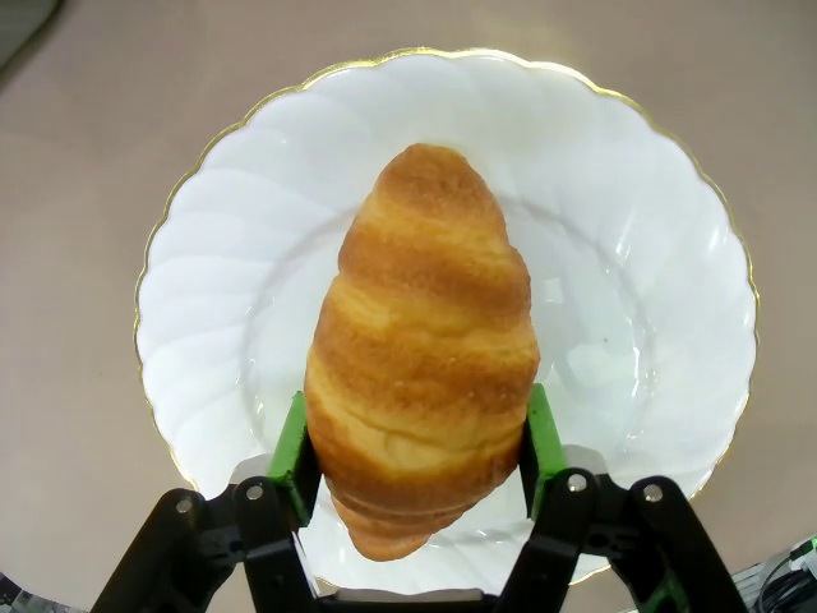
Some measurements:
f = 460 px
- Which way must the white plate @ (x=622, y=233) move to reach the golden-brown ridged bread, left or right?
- left
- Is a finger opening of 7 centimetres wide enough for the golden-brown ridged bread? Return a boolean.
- true
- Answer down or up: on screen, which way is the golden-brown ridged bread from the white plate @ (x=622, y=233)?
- down
